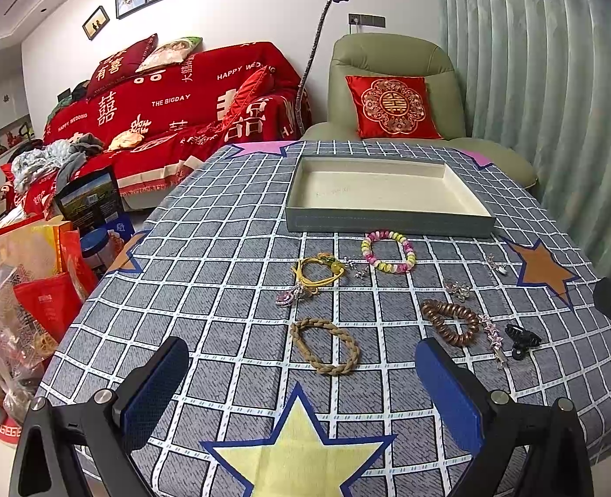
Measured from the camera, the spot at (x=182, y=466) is 0.13 m away.
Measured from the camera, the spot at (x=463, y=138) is 1.15 m away.
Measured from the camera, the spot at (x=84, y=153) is 1.30 m away.
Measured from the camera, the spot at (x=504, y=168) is 0.80 m away.
